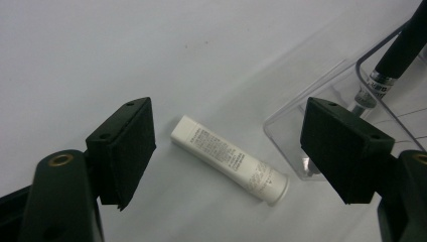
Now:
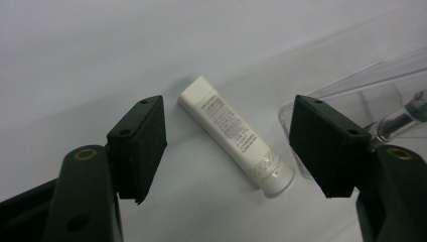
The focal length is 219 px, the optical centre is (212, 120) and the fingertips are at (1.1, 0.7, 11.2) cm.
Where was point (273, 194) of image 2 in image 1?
[273, 201]
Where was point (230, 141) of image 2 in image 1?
[222, 164]
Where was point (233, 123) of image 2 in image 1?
[221, 148]
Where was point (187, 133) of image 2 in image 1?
[186, 165]
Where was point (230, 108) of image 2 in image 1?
[215, 135]
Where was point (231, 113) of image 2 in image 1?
[217, 139]
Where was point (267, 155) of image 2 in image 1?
[258, 168]
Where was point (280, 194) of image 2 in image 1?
[279, 200]
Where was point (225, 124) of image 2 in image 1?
[214, 150]
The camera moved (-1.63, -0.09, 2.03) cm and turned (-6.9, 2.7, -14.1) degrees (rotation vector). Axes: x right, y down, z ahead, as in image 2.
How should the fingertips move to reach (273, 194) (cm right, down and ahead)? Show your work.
Match in image 1: (273, 201)
Lens distortion: small
Without the rotation = (273, 201) rotated by (6.9, -2.7, 14.1) degrees = (243, 182)
Disparity in x = 243 - 273 = -30 px
Pixels from centre = 243 - 212 = 31 px
Depth = (focal length × move right - pixels from centre × move ahead) / disparity = (219 × (-1.63) - 31 × 2.03) / (-30) = (-356.97 - 62.93) / (-30) = -419.9 / (-30) = 14.0 cm
Right of the camera = (x - centre x) × depth / focal length = (273 - 212) × 14.0 / 219 = 3.9 cm
Down from the camera = (y - centre y) × depth / focal length = (194 - 120) × 14.0 / 219 = 4.7 cm
From the fingertips = (right, down, depth) - fingertips = (3.9, 4.7, 14.0) - (1.1, 0.7, 11.2) = (2.8, 4.0, 2.8) cm
Between the fingers? no
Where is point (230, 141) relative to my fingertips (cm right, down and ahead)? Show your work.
Match in image 1: (222, 164)
Lens distortion: small
Without the rotation = (222, 164) rotated by (6.9, -2.7, 14.1) degrees = (204, 137)
Disparity in x = 204 - 230 = -26 px
Pixels from centre = 204 - 212 = -8 px
Depth = (focal length × move right - pixels from centre × move ahead) / disparity = (219 × (-1.63) - (-8) × 2.03) / (-26) = (-356.97 - (-16.24)) / (-26) = -340.73 / (-26) = 13.1 cm
Right of the camera = (x - centre x) × depth / focal length = (230 - 212) × 13.1 / 219 = 1.1 cm
Down from the camera = (y - centre y) × depth / focal length = (141 - 120) × 13.1 / 219 = 1.3 cm
From the fingertips = (right, down, depth) - fingertips = (1.1, 1.3, 13.1) - (1.1, 0.7, 11.2) = (0.0, 0.6, 1.9) cm
Between the fingers? no
